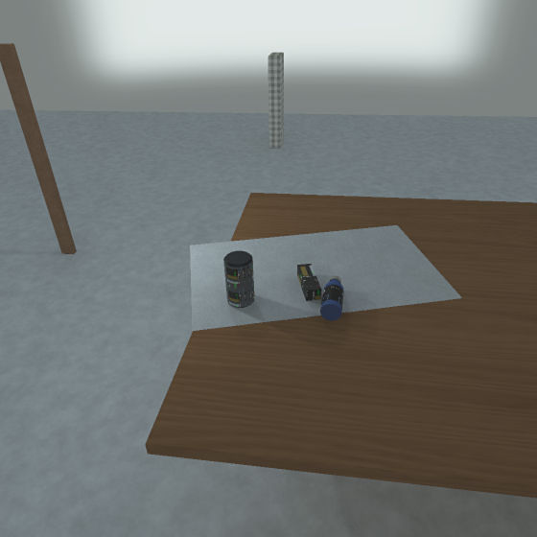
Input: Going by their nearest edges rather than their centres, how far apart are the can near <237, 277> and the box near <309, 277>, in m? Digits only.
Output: 0.121
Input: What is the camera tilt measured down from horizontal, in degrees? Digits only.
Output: 33
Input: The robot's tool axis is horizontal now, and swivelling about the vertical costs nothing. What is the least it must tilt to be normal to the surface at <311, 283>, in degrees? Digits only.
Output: 90
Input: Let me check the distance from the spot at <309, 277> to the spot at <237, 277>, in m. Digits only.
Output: 0.194
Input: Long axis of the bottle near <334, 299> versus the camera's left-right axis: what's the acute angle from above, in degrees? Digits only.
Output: 78
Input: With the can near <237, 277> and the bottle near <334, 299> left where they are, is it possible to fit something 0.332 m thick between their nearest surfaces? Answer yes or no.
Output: no
